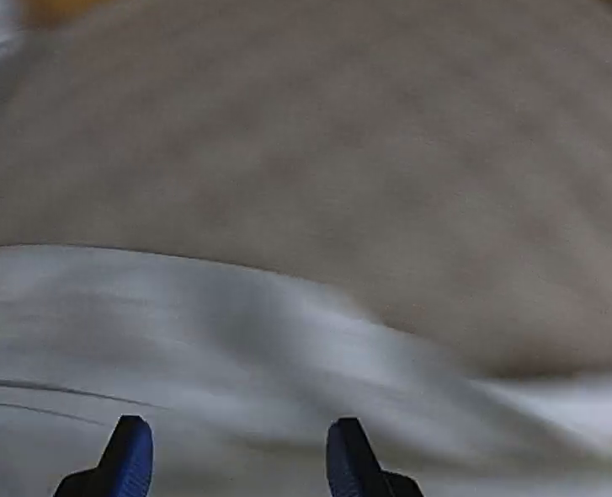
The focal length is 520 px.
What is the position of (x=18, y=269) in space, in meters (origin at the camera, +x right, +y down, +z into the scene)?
(-0.137, 0.009, 0.219)

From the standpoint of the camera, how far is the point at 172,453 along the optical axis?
0.165 meters

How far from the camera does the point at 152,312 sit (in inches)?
7.81

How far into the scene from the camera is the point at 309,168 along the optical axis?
0.224m

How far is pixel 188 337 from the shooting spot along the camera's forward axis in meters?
0.191

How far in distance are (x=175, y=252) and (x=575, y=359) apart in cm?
16.5

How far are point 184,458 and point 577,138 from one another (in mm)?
217

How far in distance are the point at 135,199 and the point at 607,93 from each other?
9.61 inches

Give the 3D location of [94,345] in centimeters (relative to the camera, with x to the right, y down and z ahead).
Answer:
(-8.5, 3.9, 19.4)

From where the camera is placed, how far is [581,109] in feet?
0.733

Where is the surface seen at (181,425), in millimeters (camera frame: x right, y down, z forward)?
(-43, 63, 171)

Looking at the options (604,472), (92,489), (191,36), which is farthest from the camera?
(191,36)

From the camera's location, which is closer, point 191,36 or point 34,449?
point 34,449

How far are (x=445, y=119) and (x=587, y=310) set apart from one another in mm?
106

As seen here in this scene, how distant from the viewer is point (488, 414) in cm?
16.3

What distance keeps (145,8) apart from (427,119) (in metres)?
0.212

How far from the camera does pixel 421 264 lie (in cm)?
19.5

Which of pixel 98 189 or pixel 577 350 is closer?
pixel 577 350

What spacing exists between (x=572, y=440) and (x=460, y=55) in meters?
0.191

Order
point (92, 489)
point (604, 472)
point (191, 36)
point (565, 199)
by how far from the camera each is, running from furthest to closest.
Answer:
point (191, 36) → point (565, 199) → point (604, 472) → point (92, 489)

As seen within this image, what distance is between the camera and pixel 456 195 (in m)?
0.208

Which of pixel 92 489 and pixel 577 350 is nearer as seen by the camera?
pixel 92 489

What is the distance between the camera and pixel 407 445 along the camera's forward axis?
0.159 m
